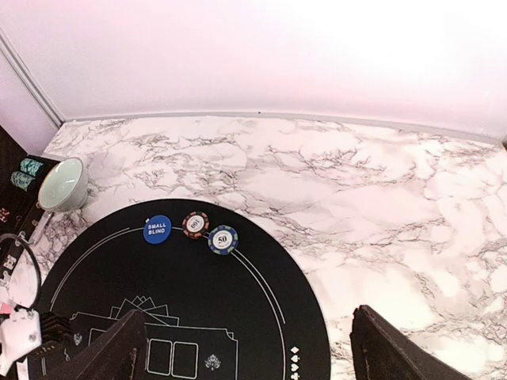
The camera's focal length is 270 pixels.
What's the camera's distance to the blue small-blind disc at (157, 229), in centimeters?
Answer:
Roughly 40.2 cm.
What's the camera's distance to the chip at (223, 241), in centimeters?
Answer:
Roughly 35.4 cm.
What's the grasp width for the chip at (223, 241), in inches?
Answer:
Roughly 1.6 in.
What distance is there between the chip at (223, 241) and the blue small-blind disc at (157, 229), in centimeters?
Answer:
Roughly 11.6 cm.
